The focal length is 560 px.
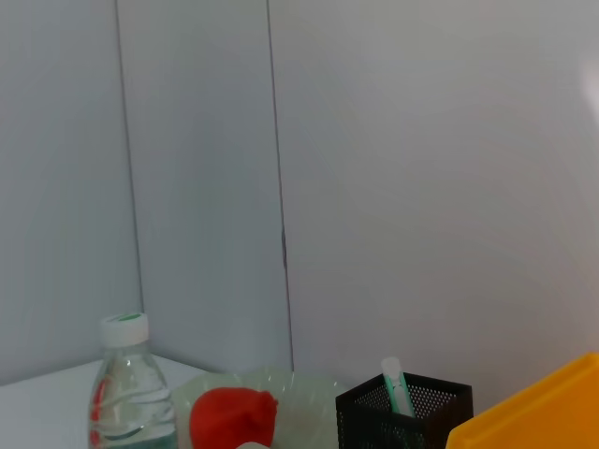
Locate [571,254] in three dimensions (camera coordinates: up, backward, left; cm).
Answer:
(-2.3, -45.5, -21.1)

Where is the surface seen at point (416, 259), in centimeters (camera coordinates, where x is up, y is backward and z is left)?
(-3.3, -55.5, -10.8)

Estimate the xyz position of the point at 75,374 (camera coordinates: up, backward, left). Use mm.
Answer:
(-226, -866, 349)

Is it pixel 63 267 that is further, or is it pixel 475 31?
pixel 63 267

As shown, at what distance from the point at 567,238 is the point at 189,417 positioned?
375 millimetres

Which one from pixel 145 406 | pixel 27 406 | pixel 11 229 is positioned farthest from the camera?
pixel 11 229

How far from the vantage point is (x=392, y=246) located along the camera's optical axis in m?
0.573

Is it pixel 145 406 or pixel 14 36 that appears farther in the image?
pixel 14 36

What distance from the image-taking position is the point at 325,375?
666 mm

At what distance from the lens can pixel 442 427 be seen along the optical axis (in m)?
0.376

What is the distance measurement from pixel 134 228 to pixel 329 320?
46.9 cm

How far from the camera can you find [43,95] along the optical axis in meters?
0.866

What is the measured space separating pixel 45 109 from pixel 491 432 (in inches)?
31.33

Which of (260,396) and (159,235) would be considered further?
(159,235)

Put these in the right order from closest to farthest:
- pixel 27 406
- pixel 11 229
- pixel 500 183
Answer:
1. pixel 500 183
2. pixel 27 406
3. pixel 11 229

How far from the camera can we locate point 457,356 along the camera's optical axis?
537 millimetres

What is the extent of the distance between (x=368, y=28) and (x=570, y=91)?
8.32 inches

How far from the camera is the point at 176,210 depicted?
2.835ft

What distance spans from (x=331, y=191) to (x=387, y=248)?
94mm

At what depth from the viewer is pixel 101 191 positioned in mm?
933

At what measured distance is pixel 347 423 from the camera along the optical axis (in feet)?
1.310

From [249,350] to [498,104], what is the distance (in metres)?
0.457

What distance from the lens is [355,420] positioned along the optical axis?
39.4cm
